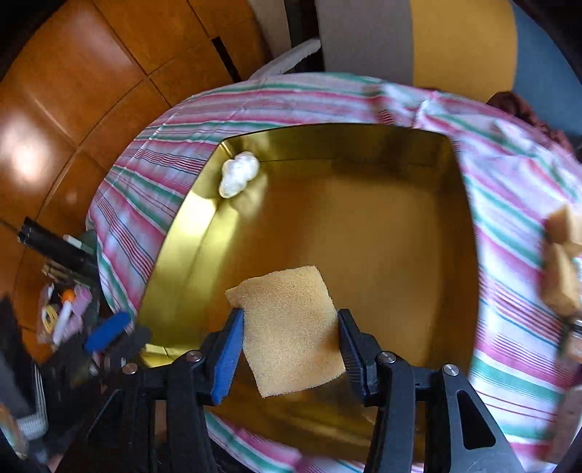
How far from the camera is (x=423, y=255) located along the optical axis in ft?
0.577

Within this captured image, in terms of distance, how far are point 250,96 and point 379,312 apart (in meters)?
0.484

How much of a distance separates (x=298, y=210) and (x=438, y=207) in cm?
14.9

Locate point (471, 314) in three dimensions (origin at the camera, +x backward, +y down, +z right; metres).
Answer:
(-0.110, 0.040, 0.123)

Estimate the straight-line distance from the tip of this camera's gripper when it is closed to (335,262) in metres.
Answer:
0.087

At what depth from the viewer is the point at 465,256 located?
13.5 cm

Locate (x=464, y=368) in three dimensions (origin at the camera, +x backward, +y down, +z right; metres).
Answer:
(-0.098, 0.074, 0.114)

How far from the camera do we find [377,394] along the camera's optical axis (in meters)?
0.062

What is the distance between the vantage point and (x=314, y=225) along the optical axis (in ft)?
0.728

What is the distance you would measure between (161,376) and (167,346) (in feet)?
0.578

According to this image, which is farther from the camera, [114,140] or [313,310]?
[114,140]

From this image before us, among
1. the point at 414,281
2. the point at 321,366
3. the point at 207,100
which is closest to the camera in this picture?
the point at 321,366

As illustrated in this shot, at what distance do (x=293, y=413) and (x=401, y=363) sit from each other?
130 millimetres

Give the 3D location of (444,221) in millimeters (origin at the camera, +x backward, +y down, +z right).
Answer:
(-178, -33, 150)

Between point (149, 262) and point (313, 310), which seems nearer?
point (313, 310)

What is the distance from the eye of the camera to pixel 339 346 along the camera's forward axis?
0.109 metres

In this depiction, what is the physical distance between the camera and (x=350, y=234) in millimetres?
206

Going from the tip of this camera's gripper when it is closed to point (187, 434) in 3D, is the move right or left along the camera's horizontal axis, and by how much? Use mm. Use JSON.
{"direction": "left", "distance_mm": 28}

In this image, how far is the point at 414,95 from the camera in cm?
27.3

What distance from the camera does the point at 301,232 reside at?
223 mm

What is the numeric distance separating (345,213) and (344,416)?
187 mm

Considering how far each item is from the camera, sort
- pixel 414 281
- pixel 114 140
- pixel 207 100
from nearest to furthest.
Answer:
pixel 414 281, pixel 207 100, pixel 114 140

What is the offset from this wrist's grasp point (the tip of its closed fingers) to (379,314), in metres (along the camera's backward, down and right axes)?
(-0.041, 0.013, 0.073)

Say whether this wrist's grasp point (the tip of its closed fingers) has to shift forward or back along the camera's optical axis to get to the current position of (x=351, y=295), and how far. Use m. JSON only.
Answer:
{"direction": "forward", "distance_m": 0.055}

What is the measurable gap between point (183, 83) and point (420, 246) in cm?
109.3

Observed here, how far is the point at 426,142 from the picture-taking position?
0.575 feet

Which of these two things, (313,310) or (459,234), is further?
(459,234)
